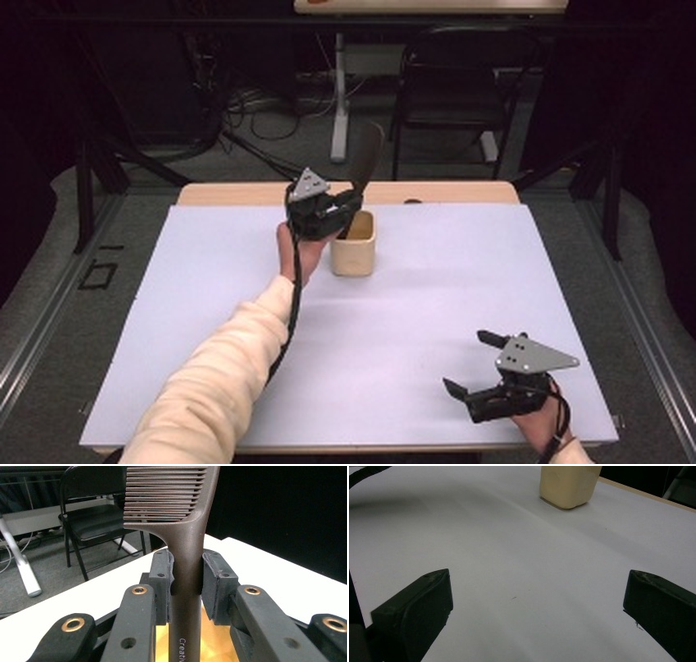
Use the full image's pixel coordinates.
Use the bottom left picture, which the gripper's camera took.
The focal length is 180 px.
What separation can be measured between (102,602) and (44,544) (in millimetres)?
1639

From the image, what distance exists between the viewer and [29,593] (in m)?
1.065

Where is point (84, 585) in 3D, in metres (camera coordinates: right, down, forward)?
(-0.174, 0.040, 0.346)

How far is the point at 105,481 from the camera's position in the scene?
0.850 metres

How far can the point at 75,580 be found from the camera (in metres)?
1.231

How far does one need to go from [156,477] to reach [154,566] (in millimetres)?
49

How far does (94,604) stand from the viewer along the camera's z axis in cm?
30.8

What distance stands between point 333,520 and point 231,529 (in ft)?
1.552

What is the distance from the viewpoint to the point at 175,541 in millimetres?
97

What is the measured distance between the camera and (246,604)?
66 millimetres

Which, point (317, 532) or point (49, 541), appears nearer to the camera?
point (317, 532)

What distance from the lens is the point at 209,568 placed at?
9.1 centimetres

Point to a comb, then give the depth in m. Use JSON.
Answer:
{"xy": [180, 518], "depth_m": 0.097}

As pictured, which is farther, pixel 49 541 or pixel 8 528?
pixel 49 541

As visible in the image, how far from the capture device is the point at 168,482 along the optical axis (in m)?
0.095

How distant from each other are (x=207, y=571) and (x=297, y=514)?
837mm

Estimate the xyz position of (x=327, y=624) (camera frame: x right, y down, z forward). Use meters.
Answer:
(0.053, 0.021, 0.060)

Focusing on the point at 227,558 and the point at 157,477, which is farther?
the point at 227,558
